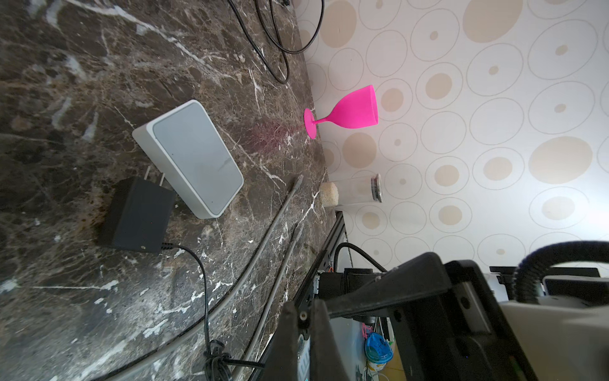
Question: A crop window starts centred on the image; to move it farther from the black power adapter located at (134, 228), should it slide left or right?
Answer: right

Question: Which side of the image is free of the white box located at (180, 142), left or right?
Answer: right

Question: If the camera were rotated 180 degrees about its viewing axis, would the black power adapter located at (134, 228) appear to the left of the gripper?
Answer: no

